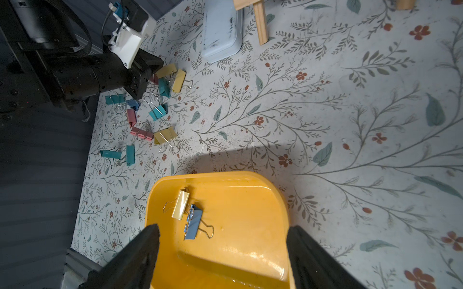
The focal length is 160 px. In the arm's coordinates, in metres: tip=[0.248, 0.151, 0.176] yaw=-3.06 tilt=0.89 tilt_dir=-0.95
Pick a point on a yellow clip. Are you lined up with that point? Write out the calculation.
Yellow clip: pixel (180, 75)
Where the gripper would land if lowered straight down: (288, 208)
Error right in the picture: about -0.227 m
Error up in the picture: about 0.277 m
Picture right, in the arm's axes = (cos(yaw), sin(yaw)) = (cos(-3.06), sin(-3.06)) = (-0.997, -0.082)
Picture up, in the arm's axes = (-sin(yaw), cos(yaw)) = (0.082, -0.997)
Move = error right * picture right + error up * picture up = -0.227 * (-0.997, -0.082) + 0.277 * (0.082, -0.997) = (0.249, -0.258) m
Target = tip + move = (0.248, 0.151) + (0.249, -0.258) = (0.497, -0.107) m
Distance to move = sqrt(0.249^2 + (-0.258)^2) = 0.359 m
Lined up (within 0.02 m)? 0.359 >= 0.02, so no
